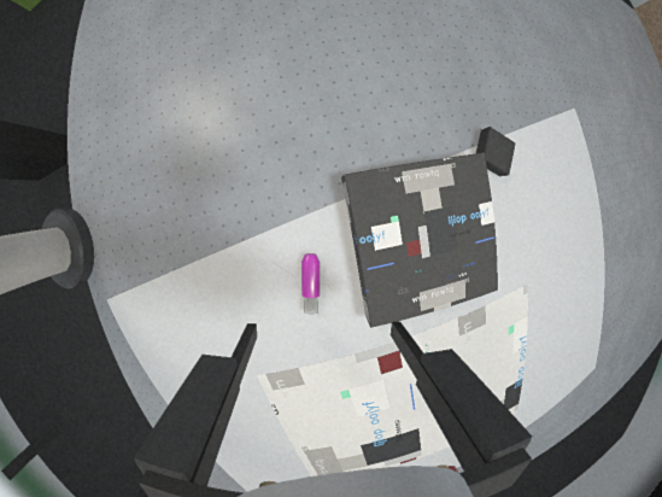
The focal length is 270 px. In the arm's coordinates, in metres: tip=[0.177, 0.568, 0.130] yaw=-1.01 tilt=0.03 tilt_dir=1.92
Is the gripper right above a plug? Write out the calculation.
Plug: at (310, 282)
Spot straight below the gripper: (321, 290)
Offset right in the picture ≈ -0.009 m
Offset up in the picture ≈ 0.010 m
Picture right, in the arm's axes = (cos(yaw), sin(yaw)) = (cos(-1.01), sin(-1.01)) = (0.532, -0.847)
Picture up, in the arm's axes = (-sin(yaw), cos(yaw)) = (0.847, 0.532)
Move = offset right × picture right + offset up × picture up = -0.009 × (0.532, -0.847) + 0.010 × (0.847, 0.532) = (0.004, 0.013) m
Target = tip + move = (0.177, 0.568) + (0.004, 0.013) = (0.181, 0.581) m
Distance to move = √(0.004² + 0.013²) = 0.014 m
Lined up (within 0.02 m)? 0.014 < 0.02, so yes
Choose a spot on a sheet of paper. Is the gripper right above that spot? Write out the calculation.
Sheet of paper: at (384, 397)
Spot straight below the gripper: (321, 290)
Offset right in the picture ≈ 0.067 m
Offset up in the picture ≈ -0.122 m
Picture right, in the arm's axes = (cos(yaw), sin(yaw)) = (cos(-1.01), sin(-1.01)) = (0.532, -0.847)
Picture up, in the arm's axes = (-sin(yaw), cos(yaw)) = (0.847, 0.532)
Move = offset right × picture right + offset up × picture up = 0.067 × (0.532, -0.847) + (-0.122) × (0.847, 0.532) = (-0.068, -0.122) m
Target = tip + move = (0.177, 0.568) + (-0.068, -0.122) = (0.109, 0.446) m
Distance to move = √((-0.068)² + (-0.122)²) = 0.140 m
Lined up (within 0.02 m)? 0.140 ≥ 0.02, so no
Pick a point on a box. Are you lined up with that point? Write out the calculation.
Box: at (422, 235)
Spot straight below the gripper: (321, 290)
Offset right in the picture ≈ 0.075 m
Offset up in the picture ≈ 0.050 m
Picture right, in the arm's axes = (cos(yaw), sin(yaw)) = (cos(-1.01), sin(-1.01)) = (0.532, -0.847)
Picture up, in the arm's axes = (-sin(yaw), cos(yaw)) = (0.847, 0.532)
Move = offset right × picture right + offset up × picture up = 0.075 × (0.532, -0.847) + 0.050 × (0.847, 0.532) = (0.082, -0.037) m
Target = tip + move = (0.177, 0.568) + (0.082, -0.037) = (0.259, 0.531) m
Distance to move = √(0.082² + (-0.037)²) = 0.090 m
Lined up (within 0.02 m)? 0.090 ≥ 0.02, so no
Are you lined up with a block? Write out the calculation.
Block: at (496, 151)
Spot straight below the gripper: (321, 290)
Offset right in the picture ≈ 0.153 m
Offset up in the picture ≈ 0.123 m
Picture right, in the arm's axes = (cos(yaw), sin(yaw)) = (cos(-1.01), sin(-1.01)) = (0.532, -0.847)
Picture up, in the arm's axes = (-sin(yaw), cos(yaw)) = (0.847, 0.532)
Move = offset right × picture right + offset up × picture up = 0.153 × (0.532, -0.847) + 0.123 × (0.847, 0.532) = (0.186, -0.064) m
Target = tip + move = (0.177, 0.568) + (0.186, -0.064) = (0.363, 0.504) m
Distance to move = √(0.186² + (-0.064)²) = 0.197 m
Lined up (within 0.02 m)? 0.197 ≥ 0.02, so no
